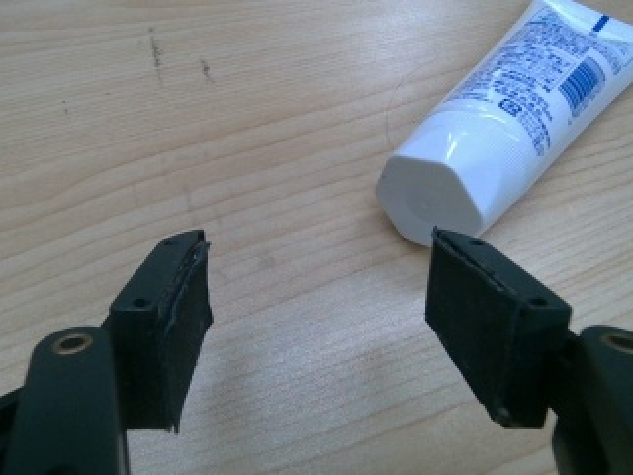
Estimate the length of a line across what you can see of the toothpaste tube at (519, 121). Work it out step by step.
Actual size ≈ 4.1 cm
Edges: (471, 71), (556, 159)
Size in pixels = √((556 - 471)² + (159 - 71)²) = 122 px
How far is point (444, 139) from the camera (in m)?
0.124
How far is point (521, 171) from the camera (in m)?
0.126
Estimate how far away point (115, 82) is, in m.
0.195
